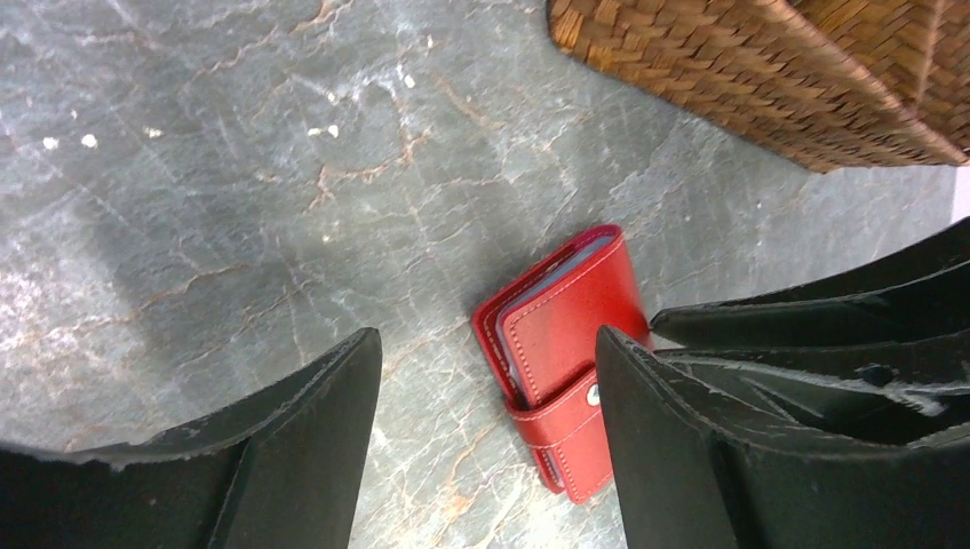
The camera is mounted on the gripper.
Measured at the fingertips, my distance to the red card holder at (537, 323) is 4.0 centimetres.
